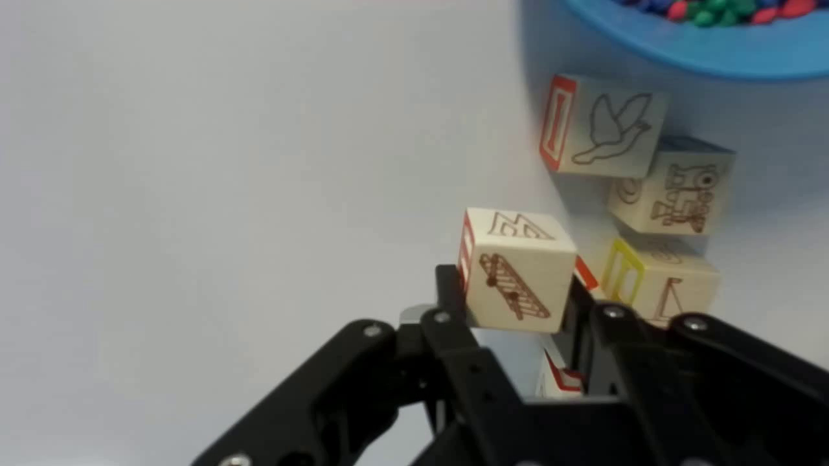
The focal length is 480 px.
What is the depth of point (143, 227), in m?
0.20
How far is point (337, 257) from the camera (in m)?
0.21
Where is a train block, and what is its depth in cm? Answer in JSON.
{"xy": [677, 187], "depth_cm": 16.2}
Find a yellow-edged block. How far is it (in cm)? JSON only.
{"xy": [667, 278], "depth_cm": 17.6}
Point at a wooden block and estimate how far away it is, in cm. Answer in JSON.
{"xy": [518, 285], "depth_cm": 14.1}
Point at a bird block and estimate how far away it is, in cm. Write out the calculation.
Pixel: (612, 129)
Edges: (591, 174), (611, 84)
Apparent span = √((611 − 591)² + (174 − 84)²) = 92 px
Physical span ≈ 2.9 cm
Distance = focal length × physical span / apparent span = 480 × 2.9 / 92 = 15.1 cm
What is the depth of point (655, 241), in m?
0.20
